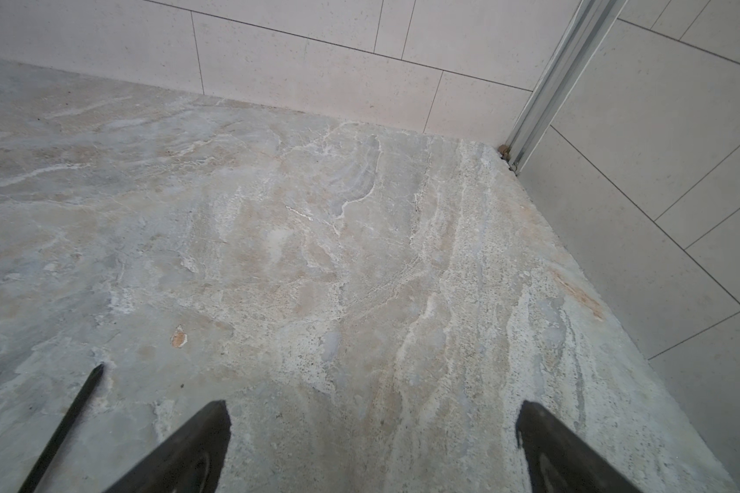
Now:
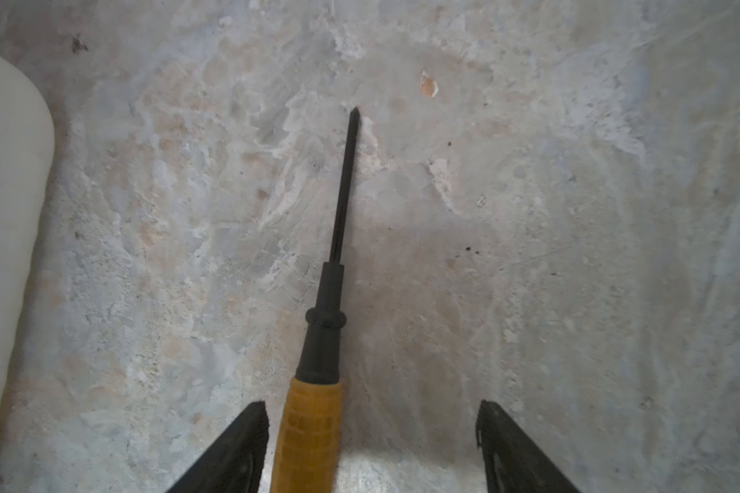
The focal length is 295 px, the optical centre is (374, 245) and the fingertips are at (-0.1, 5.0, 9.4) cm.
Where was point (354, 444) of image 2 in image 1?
out of view
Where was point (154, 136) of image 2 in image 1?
out of view
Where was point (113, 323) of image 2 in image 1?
out of view
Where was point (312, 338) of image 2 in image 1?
out of view
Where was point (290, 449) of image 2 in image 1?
out of view
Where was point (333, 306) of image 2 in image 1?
out of view
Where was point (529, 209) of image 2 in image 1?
[238, 445]
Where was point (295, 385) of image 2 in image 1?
out of view
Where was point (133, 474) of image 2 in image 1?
out of view
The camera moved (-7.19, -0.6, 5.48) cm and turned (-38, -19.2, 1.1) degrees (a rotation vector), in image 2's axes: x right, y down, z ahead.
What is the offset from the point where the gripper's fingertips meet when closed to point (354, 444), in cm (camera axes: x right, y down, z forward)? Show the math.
Match in image 1: out of view, so can't triangulate
Depth ≈ 11.7 cm
Right of the camera ≈ -0.8 cm
Down from the camera ≈ 7.4 cm
From the fingertips = (right, down, depth) − fingertips = (-0.8, 7.4, 11.7) − (-0.1, 5.0, 9.4) = (-0.7, 2.4, 2.3) cm
Is that point where the fingertips would close? no
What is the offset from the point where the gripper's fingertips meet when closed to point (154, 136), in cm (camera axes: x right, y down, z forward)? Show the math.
Match in image 1: out of view, so can't triangulate
Depth ≈ 13.8 cm
Right of the camera ≈ -10.3 cm
Down from the camera ≈ -4.8 cm
From the fingertips = (right, down, depth) − fingertips = (-10.3, -4.8, 13.8) − (-0.1, 5.0, 9.4) = (-10.2, -9.8, 4.4) cm
Is that point where the fingertips would close? no
